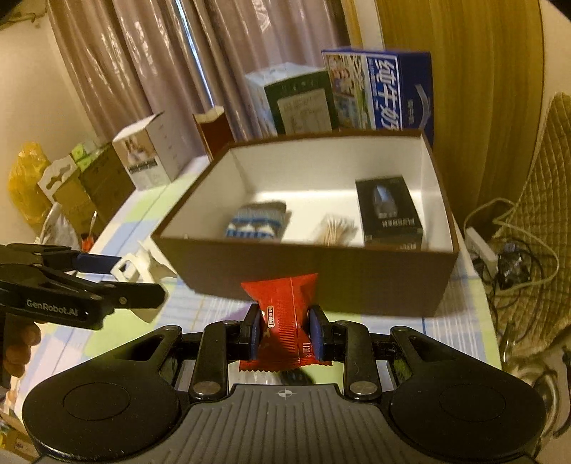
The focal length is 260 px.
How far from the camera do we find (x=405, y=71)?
13.86 inches

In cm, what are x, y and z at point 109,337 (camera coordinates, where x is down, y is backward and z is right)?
(15.3, -35.7, -29.4)

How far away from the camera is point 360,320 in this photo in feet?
0.965

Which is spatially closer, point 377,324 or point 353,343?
point 353,343

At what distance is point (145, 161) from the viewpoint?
62.4 centimetres

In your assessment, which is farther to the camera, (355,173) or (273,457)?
(355,173)

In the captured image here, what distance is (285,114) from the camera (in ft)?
1.475

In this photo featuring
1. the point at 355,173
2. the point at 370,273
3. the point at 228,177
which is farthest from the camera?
the point at 228,177

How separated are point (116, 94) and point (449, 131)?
1856 mm

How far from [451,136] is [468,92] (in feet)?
0.450

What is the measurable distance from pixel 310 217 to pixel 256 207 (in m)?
0.092

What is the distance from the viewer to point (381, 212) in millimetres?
339

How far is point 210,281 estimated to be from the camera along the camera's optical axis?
0.340 meters

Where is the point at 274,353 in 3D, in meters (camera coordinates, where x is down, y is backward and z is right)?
(0.051, -0.119, -0.005)

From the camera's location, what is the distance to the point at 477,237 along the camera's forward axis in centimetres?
59.4

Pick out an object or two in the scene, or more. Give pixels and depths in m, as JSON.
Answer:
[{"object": "red snack packet", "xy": [284, 318], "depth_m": 0.129}]

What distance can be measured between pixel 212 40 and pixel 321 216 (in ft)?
4.204

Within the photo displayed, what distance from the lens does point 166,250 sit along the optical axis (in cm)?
31.3
